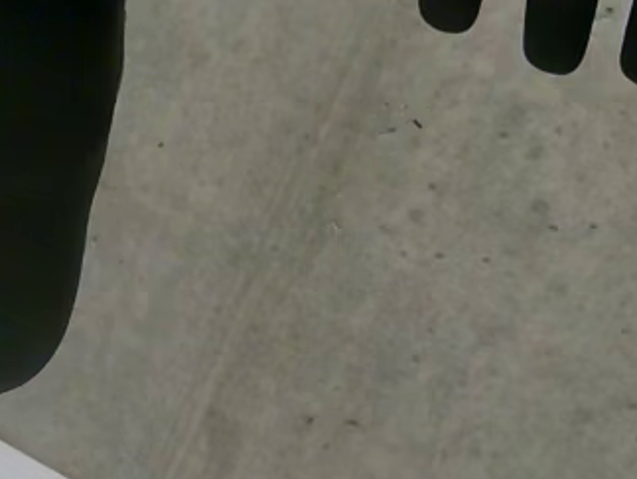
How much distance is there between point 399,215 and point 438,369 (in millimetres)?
137

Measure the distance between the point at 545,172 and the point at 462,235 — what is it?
0.285 feet

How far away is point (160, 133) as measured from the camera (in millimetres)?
753

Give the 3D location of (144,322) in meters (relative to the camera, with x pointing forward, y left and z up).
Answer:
(0.736, 0.157, -0.077)

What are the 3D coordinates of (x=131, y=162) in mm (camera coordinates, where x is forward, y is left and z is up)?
(758, 170, 69)

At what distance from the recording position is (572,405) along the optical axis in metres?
0.609

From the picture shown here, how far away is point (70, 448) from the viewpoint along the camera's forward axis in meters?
0.745

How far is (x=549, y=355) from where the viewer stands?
62.0cm

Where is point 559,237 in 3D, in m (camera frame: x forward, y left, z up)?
(0.629, -0.199, 0.002)

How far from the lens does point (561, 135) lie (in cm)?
63.9

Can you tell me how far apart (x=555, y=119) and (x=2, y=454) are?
57.8 cm

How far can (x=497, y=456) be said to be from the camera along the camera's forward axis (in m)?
0.623

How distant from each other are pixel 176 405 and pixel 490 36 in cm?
42.7

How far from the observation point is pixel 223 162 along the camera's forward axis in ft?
2.395

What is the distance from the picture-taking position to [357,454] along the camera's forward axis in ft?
2.167

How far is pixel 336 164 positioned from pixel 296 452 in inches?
10.05

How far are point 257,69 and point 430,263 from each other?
0.237 metres

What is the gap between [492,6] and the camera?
0.669 meters
